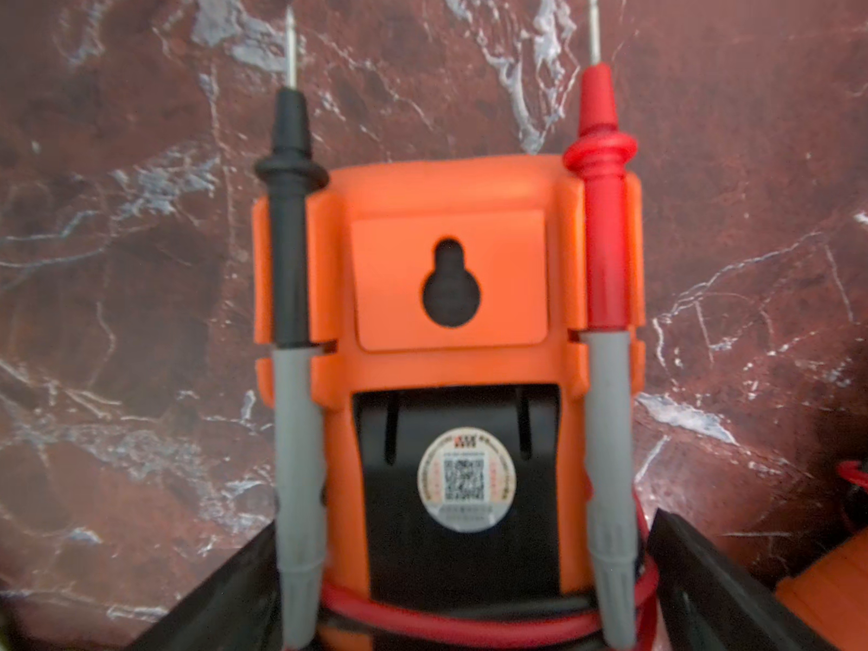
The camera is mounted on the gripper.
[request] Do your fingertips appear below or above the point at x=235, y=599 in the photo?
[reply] Above.
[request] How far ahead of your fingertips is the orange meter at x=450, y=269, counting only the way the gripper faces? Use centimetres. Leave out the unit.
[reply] 0.9
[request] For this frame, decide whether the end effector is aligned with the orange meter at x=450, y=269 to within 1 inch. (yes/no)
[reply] No.
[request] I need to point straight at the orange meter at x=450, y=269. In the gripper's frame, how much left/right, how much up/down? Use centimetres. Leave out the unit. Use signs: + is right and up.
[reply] (-0.5, 6.4)
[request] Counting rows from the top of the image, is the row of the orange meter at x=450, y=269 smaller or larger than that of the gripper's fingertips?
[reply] Smaller.
